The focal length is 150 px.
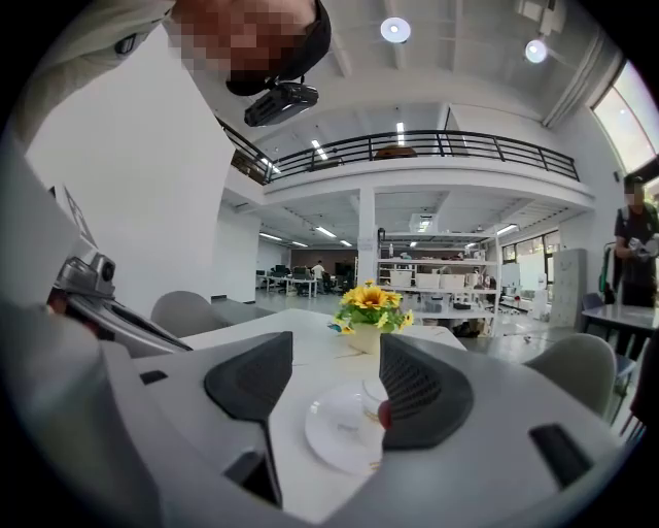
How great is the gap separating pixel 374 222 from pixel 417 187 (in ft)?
3.014

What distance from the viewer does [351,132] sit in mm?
3801

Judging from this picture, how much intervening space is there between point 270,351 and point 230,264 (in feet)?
15.601

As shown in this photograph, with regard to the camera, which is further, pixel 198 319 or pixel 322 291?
pixel 322 291

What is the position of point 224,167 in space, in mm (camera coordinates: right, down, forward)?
(-947, -841, 1106)

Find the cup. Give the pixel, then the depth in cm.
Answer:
(371, 395), 20.5 cm

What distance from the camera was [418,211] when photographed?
11.394ft

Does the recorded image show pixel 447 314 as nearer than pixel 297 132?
Yes

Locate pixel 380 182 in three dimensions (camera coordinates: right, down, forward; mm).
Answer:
(804, -1300, 2312)

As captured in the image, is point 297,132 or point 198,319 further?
point 297,132

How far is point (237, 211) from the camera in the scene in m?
3.935

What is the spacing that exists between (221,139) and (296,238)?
17.491 ft

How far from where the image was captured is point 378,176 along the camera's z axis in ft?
7.624

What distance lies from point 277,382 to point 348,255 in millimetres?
6697

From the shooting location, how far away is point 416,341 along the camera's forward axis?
6.7 cm

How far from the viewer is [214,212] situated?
3.557ft

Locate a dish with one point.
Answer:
(338,431)

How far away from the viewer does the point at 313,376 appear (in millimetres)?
255

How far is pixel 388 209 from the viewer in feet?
11.824
